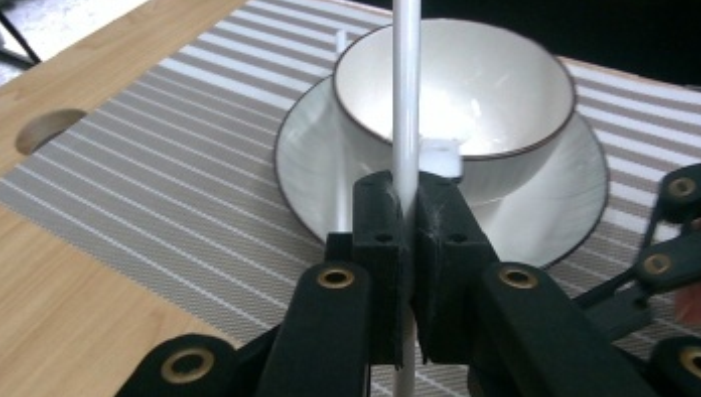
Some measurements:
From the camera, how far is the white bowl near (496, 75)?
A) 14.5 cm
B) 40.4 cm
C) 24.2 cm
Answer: C
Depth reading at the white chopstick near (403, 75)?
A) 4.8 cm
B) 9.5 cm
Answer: B
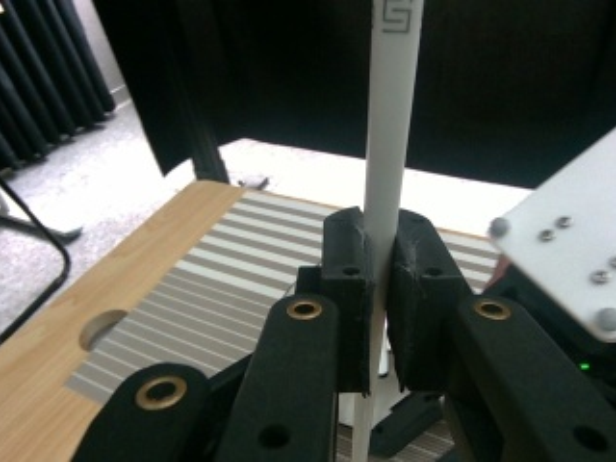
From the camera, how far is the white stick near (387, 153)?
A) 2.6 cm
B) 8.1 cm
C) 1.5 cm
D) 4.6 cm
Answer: B
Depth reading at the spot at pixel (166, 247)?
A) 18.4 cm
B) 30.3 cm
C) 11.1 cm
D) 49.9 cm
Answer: D
